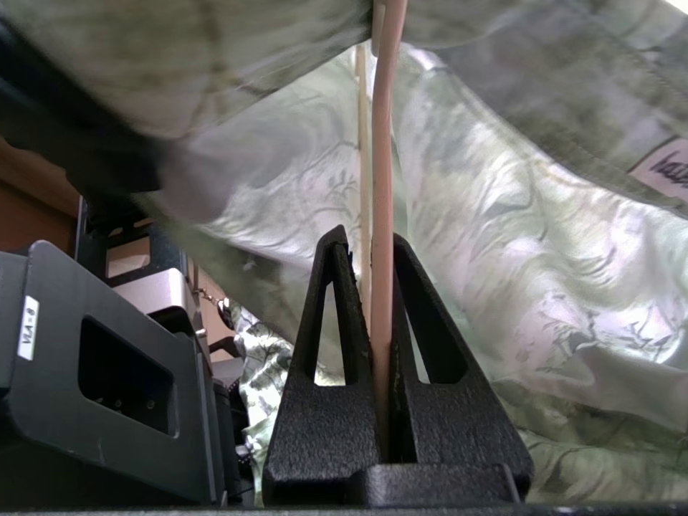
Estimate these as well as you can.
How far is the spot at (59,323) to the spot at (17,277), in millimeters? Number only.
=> 39
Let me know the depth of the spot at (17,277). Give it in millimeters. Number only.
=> 282
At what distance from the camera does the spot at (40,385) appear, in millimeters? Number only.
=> 264
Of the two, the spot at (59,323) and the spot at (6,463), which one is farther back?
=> spot at (59,323)
